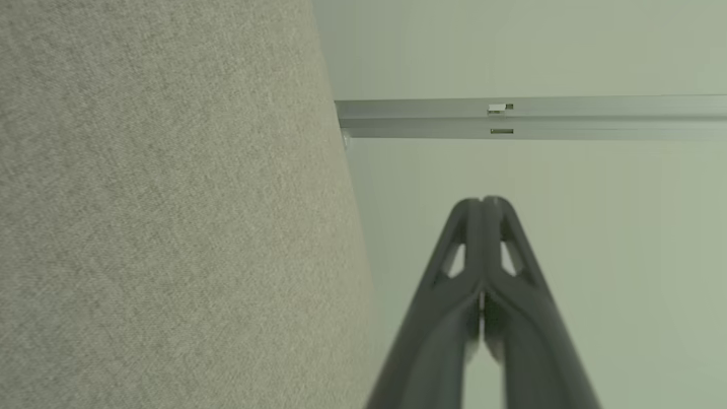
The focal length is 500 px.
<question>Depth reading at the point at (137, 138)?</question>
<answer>about 0.204 m</answer>
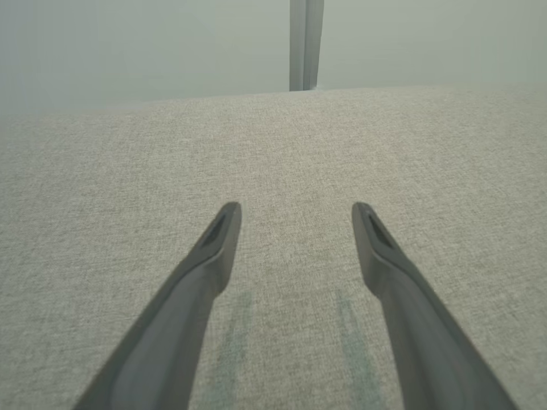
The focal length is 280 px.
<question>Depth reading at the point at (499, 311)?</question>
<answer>about 0.125 m</answer>
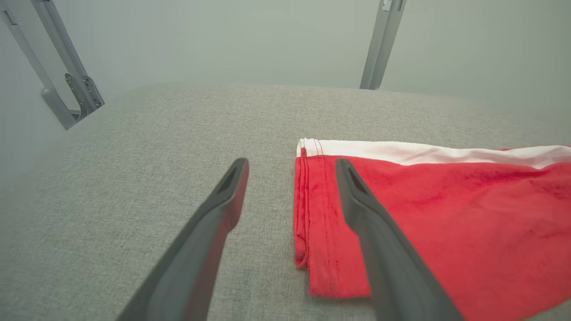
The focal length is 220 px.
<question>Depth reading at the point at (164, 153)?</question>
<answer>about 0.232 m</answer>
